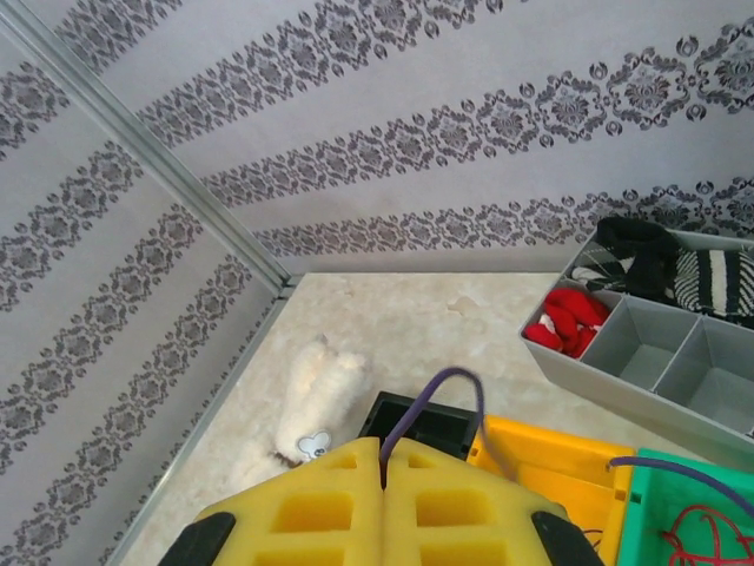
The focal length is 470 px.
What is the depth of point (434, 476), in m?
0.073
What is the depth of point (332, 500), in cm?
7.1
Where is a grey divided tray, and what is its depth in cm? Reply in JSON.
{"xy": [672, 368], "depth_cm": 34.5}
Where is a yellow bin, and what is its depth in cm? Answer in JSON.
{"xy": [561, 466], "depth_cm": 38.8}
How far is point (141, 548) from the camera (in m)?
0.636
